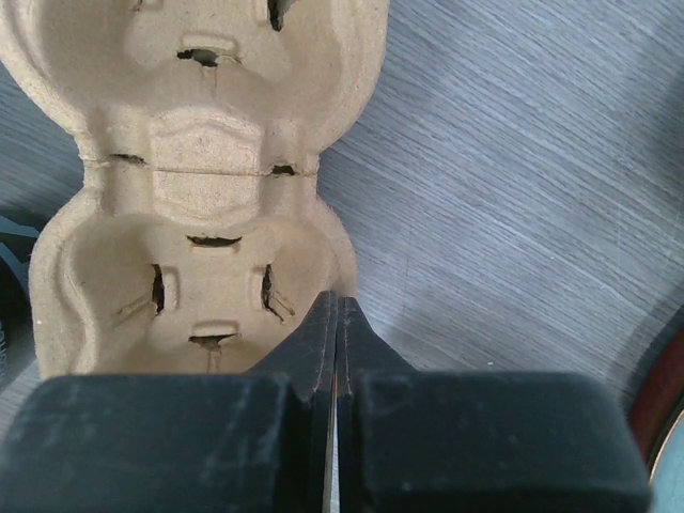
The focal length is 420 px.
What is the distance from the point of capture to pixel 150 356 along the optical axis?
0.173m

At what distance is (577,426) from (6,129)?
0.235 meters

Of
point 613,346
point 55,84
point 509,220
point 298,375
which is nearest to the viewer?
point 298,375

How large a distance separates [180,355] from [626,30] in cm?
24.8

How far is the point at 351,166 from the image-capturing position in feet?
0.646

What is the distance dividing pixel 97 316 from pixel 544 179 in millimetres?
200

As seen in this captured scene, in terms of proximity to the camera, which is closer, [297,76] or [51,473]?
[51,473]

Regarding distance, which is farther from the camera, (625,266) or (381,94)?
(625,266)

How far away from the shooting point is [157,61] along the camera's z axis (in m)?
0.144

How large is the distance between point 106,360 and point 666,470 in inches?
10.60

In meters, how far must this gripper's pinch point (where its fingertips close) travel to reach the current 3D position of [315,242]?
0.024

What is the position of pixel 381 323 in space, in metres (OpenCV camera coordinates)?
(0.019, 0.035, 0.217)

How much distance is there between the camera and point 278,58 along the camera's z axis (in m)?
0.148

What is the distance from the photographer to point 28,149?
18.5 centimetres

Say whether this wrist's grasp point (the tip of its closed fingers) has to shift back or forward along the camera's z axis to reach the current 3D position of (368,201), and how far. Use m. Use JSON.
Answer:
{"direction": "forward", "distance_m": 0.052}

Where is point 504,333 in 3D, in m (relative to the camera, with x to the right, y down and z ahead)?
(0.086, 0.042, 0.223)

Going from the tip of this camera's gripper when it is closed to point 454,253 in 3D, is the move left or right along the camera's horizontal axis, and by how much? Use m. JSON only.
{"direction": "right", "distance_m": 0.059}

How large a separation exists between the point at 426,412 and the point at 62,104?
0.436 feet

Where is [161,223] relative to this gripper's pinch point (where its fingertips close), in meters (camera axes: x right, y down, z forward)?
(-0.063, -0.030, 0.002)

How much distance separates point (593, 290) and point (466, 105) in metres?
0.119

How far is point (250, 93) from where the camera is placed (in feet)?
0.460

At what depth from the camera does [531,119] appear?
0.197 m

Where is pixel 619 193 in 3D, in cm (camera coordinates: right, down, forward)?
(13.9, -3.1, 20.8)

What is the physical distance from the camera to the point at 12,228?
16.8 cm

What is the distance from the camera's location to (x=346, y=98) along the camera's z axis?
129mm

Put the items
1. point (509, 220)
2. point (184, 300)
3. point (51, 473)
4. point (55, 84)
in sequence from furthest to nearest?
1. point (509, 220)
2. point (184, 300)
3. point (55, 84)
4. point (51, 473)

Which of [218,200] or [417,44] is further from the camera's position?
[417,44]
